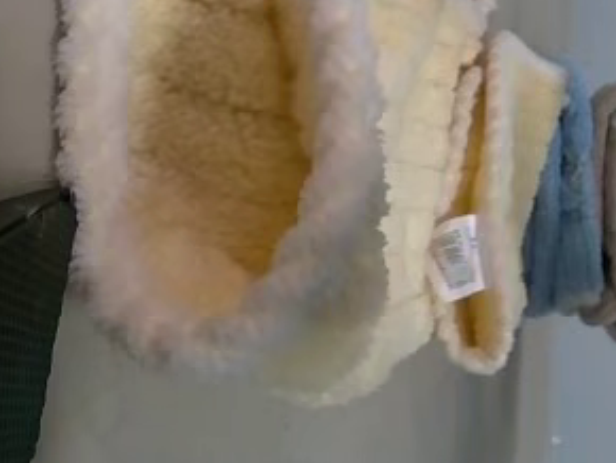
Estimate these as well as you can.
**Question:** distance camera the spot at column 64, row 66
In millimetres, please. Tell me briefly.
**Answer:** Close to 99mm.

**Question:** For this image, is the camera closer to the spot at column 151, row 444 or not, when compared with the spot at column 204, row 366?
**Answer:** no

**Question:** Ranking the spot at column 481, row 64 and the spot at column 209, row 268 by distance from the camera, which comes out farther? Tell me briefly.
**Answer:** I think the spot at column 481, row 64.

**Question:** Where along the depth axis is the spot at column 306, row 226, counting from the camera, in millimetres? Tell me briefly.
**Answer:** It's about 100mm away.

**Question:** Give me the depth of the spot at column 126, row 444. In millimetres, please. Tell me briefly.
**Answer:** 121mm.

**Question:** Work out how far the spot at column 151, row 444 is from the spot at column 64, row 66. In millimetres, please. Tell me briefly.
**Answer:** Roughly 61mm in a straight line.

